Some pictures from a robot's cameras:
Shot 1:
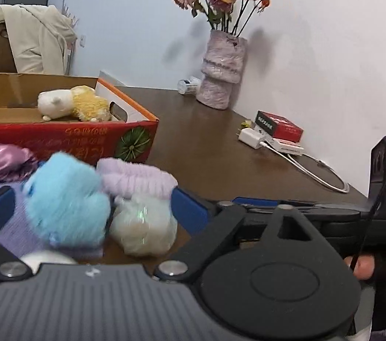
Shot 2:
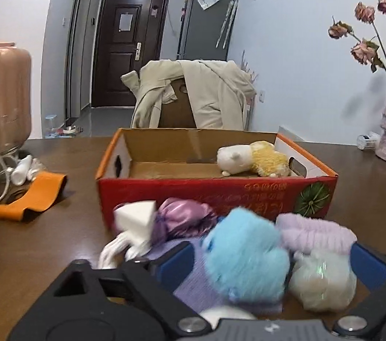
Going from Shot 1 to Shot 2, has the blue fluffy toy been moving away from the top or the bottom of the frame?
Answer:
the top
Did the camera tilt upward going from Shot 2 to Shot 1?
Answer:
no
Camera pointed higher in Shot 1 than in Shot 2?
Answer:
no
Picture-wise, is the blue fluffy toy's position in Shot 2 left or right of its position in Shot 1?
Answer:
right
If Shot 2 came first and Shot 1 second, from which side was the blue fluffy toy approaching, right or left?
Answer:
right
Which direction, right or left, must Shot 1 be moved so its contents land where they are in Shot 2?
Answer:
right
